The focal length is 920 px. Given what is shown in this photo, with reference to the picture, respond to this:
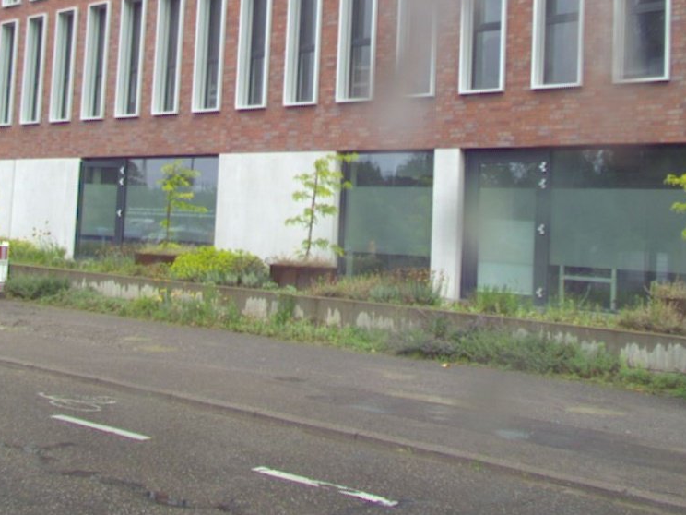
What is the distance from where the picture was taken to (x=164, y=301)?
15.4 meters

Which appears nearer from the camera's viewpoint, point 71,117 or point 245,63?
point 245,63

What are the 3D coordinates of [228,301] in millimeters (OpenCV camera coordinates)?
(-1913, 710, 15291)

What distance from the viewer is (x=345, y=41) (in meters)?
18.0

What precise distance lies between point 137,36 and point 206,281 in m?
8.75

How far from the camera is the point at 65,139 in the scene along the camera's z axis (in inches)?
906

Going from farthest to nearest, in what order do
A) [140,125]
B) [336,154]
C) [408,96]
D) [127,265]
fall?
1. [140,125]
2. [127,265]
3. [408,96]
4. [336,154]

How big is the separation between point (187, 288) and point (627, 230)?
7.20m

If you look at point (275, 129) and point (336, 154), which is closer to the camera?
point (336, 154)

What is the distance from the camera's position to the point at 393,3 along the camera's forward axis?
17.2 m

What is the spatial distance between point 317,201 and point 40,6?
11050 millimetres

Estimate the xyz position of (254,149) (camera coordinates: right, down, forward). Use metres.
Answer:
(-1.89, -2.21, 19.18)

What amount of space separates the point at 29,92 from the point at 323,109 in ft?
34.1

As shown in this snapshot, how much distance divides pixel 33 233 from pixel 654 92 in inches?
631

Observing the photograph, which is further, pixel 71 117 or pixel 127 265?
pixel 71 117

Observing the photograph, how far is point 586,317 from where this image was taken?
1230cm

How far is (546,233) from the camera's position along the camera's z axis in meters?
15.7

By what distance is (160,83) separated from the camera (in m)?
21.1

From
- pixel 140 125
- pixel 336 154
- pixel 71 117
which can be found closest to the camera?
pixel 336 154

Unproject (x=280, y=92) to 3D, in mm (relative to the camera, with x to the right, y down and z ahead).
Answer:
(-1291, -3293, 18784)

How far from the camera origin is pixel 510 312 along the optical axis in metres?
13.0

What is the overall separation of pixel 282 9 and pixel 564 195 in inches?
281

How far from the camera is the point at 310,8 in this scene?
19.0 m
